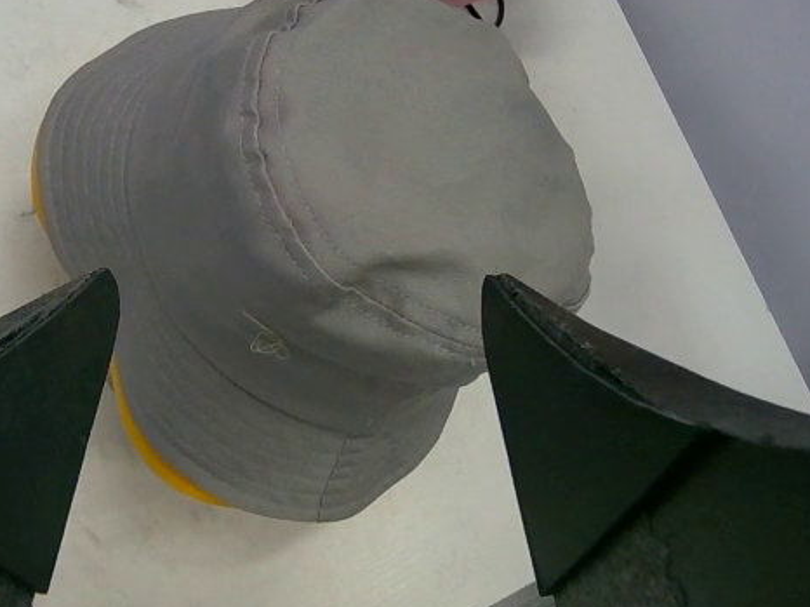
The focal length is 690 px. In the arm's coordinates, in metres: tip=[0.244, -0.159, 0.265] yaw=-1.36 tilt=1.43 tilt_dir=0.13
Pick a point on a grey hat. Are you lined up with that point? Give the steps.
Grey hat: at (299, 173)
Where the gripper would land if lowered straight down: (73, 455)
Error right in the picture ≈ 0.012 m
Error up in the picture ≈ 0.047 m
Picture right, in the arm's axes = (cos(yaw), sin(yaw)) = (cos(-1.36), sin(-1.36)) = (0.209, -0.978)
Picture up, in the arm's axes = (-sin(yaw), cos(yaw)) = (0.978, 0.209)
Move = error right × picture right + error up × picture up = 0.012 × (0.209, -0.978) + 0.047 × (0.978, 0.209) = (0.048, -0.002) m
New position = tip + move = (0.244, -0.159) + (0.048, -0.002) = (0.292, -0.161) m
Distance to move = √(0.048² + (-0.002)²) = 0.048 m
Lined up (within 0.02 m)? 0.048 ≥ 0.02, so no
